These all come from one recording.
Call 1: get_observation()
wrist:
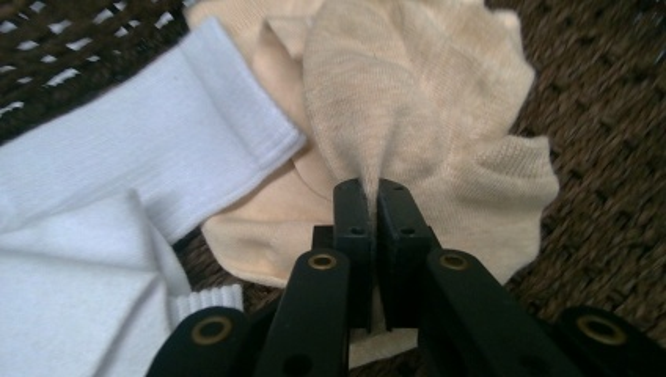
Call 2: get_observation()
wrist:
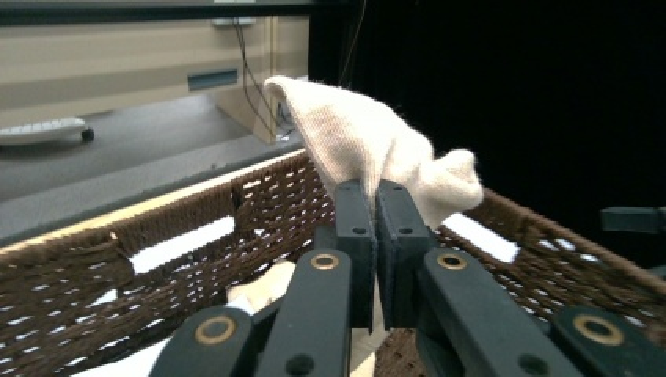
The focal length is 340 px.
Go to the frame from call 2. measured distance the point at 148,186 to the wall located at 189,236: 1.33 m
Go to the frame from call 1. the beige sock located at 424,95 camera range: 0.11 m
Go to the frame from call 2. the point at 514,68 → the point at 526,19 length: 0.14 m
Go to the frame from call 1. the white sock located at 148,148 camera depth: 0.13 m
